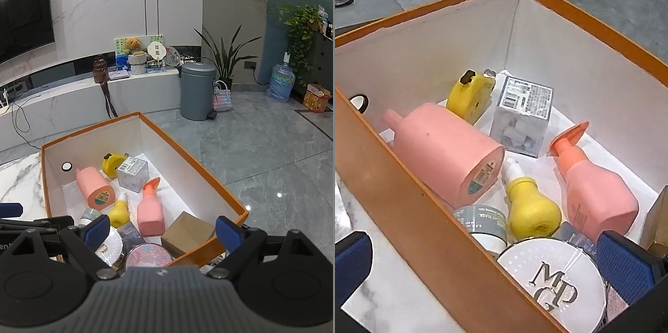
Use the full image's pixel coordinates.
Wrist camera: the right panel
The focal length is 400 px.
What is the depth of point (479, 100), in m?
0.345
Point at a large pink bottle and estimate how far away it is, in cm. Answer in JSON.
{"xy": [445, 153], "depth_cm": 27.7}
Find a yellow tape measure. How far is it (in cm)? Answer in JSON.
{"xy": [472, 95], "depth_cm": 32.5}
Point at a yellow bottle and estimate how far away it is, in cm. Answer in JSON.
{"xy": [530, 207], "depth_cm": 28.0}
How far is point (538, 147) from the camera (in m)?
0.340
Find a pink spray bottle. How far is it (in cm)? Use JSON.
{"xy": [594, 186], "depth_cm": 28.7}
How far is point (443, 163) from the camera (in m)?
0.275
